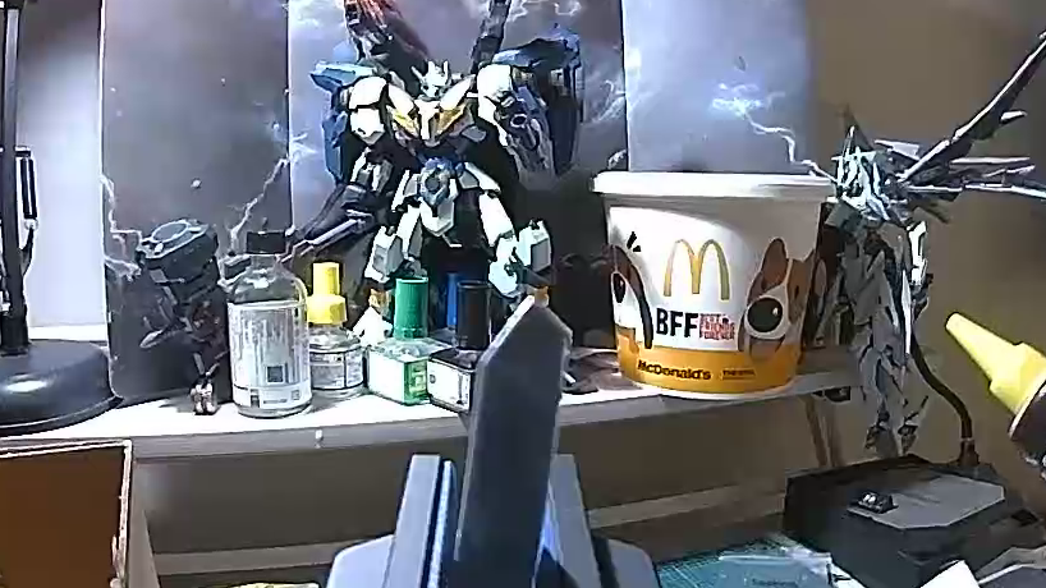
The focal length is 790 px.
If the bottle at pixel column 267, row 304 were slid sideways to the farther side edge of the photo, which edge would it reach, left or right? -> right
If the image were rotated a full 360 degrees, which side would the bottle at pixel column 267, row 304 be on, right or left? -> left
